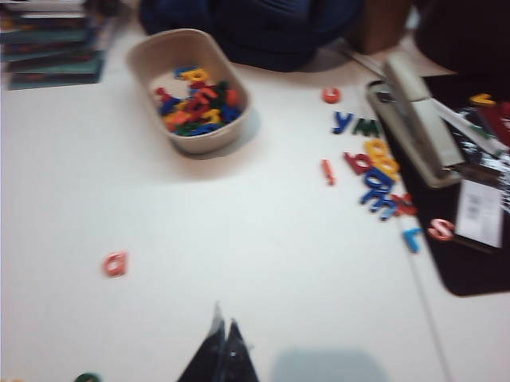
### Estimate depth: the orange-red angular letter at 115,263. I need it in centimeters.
Approximately 35.6 centimeters

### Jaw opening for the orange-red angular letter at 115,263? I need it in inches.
Approximately 0.9 inches

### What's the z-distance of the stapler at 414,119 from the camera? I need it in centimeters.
Approximately 39.6 centimeters

